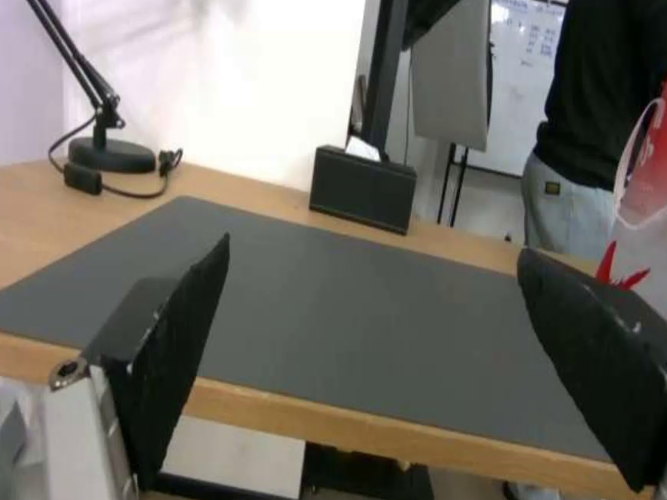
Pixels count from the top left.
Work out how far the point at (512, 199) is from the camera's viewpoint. 290.8 cm.
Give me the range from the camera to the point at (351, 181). 74.2 cm.
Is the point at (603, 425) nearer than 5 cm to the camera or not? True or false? False.
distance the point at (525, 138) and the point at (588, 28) 163.9 cm.
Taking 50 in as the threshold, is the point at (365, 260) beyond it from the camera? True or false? False.
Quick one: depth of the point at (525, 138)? 271.0 cm.
